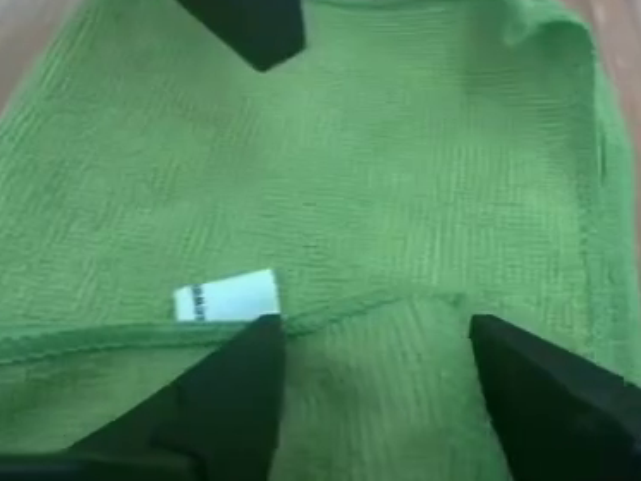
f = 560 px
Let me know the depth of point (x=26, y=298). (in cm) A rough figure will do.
~11 cm
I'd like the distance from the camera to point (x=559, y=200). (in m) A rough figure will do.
~0.13 m
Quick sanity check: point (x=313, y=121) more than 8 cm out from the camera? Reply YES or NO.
YES
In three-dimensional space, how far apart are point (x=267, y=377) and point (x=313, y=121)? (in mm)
~79 mm
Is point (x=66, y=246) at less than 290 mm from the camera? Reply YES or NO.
YES
